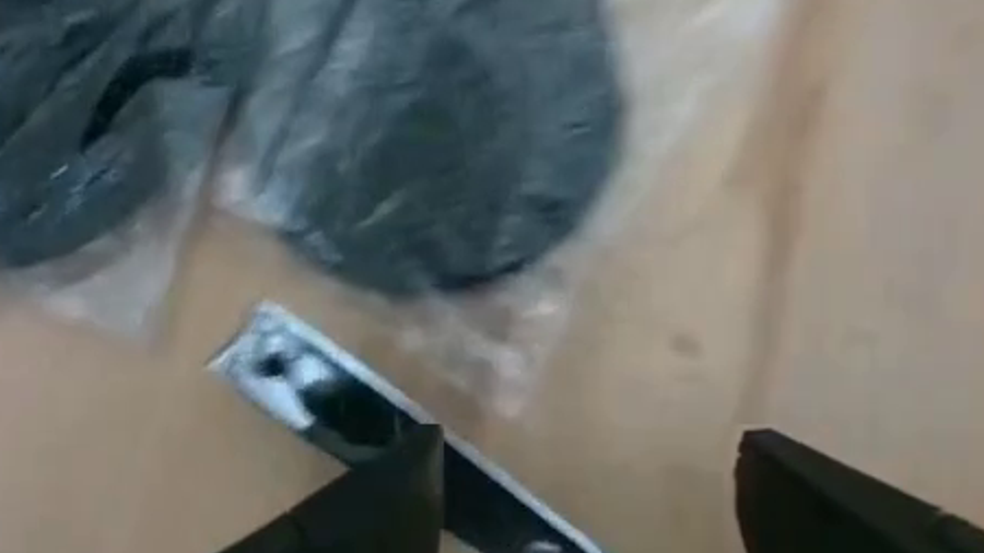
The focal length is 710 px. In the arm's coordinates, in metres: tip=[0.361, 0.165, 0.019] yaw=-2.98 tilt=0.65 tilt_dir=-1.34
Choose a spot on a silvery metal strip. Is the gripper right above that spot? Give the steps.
Silvery metal strip: at (499, 525)
Where the gripper would land: (581, 465)
Offset right in the picture ~ -0.015 m
Offset up in the picture ~ -0.011 m
Picture right, in the arm's axes = (cos(yaw), sin(yaw)) = (cos(-2.98), sin(-2.98)) = (-0.987, -0.161)
Picture up, in the arm's axes = (-sin(yaw), cos(yaw)) = (0.161, -0.987)
Move = offset right * picture right + offset up * picture up = -0.015 * (-0.987, -0.161) + (-0.011) * (0.161, -0.987) = (0.013, 0.013) m
New position = tip + move = (0.361, 0.165) + (0.013, 0.013) = (0.374, 0.178) m
Distance to move = sqrt(0.013**2 + 0.013**2) = 0.018 m
Lined up (within 0.02 m)? 0.018 < 0.02, so yes
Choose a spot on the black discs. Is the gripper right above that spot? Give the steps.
Black discs: at (405, 97)
Where the gripper would land: (581, 465)
Offset right in the picture ~ -0.032 m
Offset up in the picture ~ 0.069 m
Picture right, in the arm's axes = (cos(yaw), sin(yaw)) = (cos(-2.98), sin(-2.98)) = (-0.987, -0.161)
Picture up, in the arm's axes = (-sin(yaw), cos(yaw)) = (0.161, -0.987)
Move = offset right * picture right + offset up * picture up = -0.032 * (-0.987, -0.161) + 0.069 * (0.161, -0.987) = (0.043, -0.063) m
New position = tip + move = (0.361, 0.165) + (0.043, -0.063) = (0.404, 0.102) m
Distance to move = sqrt(0.043**2 + (-0.063)**2) = 0.076 m
Lined up (within 0.02 m)? 0.076 >= 0.02, so no
